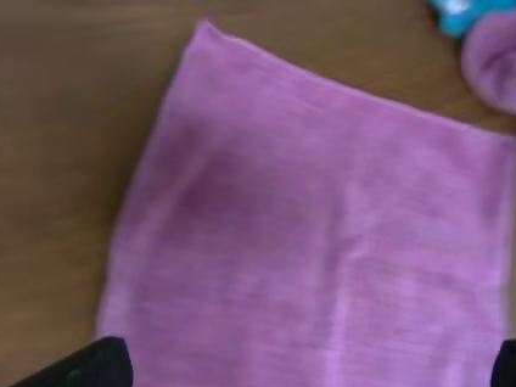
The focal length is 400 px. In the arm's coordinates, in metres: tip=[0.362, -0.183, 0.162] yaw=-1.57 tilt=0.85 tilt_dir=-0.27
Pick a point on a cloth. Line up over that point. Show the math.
Cloth: pixel (303, 306)
Where the gripper would land: (224, 361)
Offset right in the picture: about 0.051 m
Offset up in the picture: about 0.038 m
Picture right, in the arm's axes = (cos(yaw), sin(yaw)) = (cos(-1.57), sin(-1.57)) = (0.001, -1.000)
Picture up, in the arm's axes = (-sin(yaw), cos(yaw)) = (1.000, 0.001)
Move = offset right * picture right + offset up * picture up = 0.051 * (0.001, -1.000) + 0.038 * (1.000, 0.001) = (0.038, -0.051) m
Goal = tip + move = (0.362, -0.183) + (0.038, -0.051) = (0.400, -0.234) m
Distance to move = sqrt(0.038^2 + (-0.051)^2) = 0.064 m
Lined up already (within 0.02 m)? 0.064 >= 0.02, so no
